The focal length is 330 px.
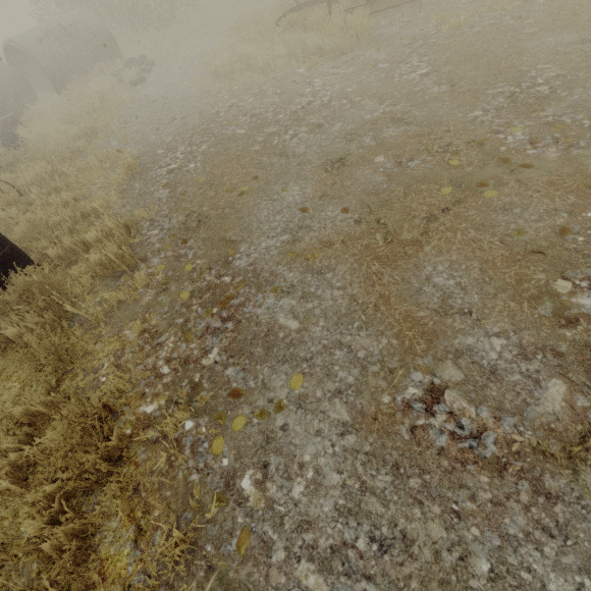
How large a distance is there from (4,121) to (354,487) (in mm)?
13581

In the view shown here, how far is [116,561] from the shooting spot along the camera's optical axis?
224 centimetres

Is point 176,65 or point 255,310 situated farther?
point 176,65

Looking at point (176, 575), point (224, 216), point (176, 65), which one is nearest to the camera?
point (176, 575)

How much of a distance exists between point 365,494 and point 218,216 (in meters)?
3.93

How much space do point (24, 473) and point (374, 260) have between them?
12.6ft

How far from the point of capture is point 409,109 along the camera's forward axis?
17.4 ft

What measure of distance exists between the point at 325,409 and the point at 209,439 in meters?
0.98

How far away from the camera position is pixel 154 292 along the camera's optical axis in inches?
158

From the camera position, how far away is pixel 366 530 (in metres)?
2.00

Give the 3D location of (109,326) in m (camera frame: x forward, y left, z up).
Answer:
(3.84, 2.21, -0.37)

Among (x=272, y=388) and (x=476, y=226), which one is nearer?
(x=272, y=388)

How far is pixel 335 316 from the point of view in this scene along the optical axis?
3.09 meters

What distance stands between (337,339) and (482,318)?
1.20 metres

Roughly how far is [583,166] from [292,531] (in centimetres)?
443

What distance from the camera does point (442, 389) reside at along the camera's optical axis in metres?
2.42

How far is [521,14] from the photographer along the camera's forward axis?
6.57 metres

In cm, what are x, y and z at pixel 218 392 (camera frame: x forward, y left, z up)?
(289, 69, -87)

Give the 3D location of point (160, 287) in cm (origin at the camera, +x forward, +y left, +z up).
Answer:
(405, 169, 9)

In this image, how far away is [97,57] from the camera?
1368 centimetres

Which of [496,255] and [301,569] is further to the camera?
[496,255]

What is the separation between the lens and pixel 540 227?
313 cm

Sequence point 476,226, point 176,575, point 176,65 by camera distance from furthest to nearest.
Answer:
point 176,65, point 476,226, point 176,575
